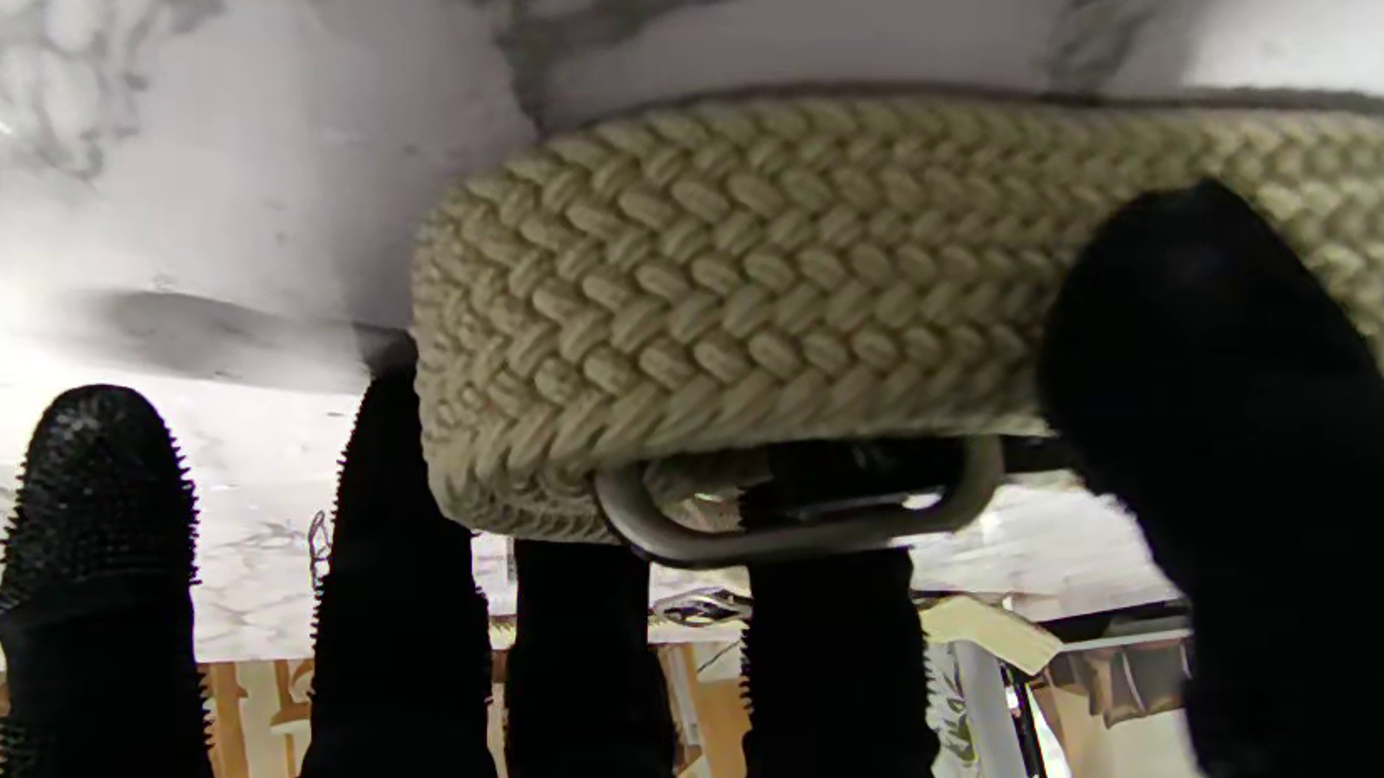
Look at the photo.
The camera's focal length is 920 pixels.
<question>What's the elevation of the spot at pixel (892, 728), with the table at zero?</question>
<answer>6 centimetres</answer>
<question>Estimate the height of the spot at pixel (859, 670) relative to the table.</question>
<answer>5 centimetres</answer>
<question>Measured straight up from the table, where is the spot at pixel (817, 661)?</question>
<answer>5 centimetres</answer>
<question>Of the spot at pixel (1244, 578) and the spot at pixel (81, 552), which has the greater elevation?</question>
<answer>the spot at pixel (1244, 578)</answer>
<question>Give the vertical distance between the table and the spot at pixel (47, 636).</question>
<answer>4 centimetres</answer>
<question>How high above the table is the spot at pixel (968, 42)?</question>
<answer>0 centimetres</answer>
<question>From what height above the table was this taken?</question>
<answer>6 centimetres</answer>
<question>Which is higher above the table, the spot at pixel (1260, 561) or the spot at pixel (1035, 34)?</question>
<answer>the spot at pixel (1260, 561)</answer>
